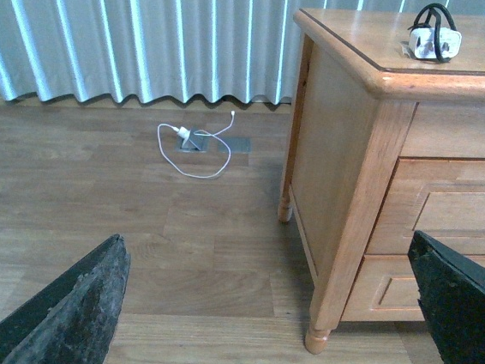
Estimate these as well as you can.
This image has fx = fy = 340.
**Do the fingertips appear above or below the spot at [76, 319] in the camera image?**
In the camera image, the fingertips are above the spot at [76, 319].

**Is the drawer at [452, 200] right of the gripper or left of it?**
I'd say right.

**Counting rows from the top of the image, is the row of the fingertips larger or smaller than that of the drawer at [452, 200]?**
The row number is larger for the fingertips.

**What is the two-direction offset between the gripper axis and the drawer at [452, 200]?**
Move 25.6 cm right and 15.4 cm down.

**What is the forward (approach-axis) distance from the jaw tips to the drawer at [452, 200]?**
Close to 26.0 cm.

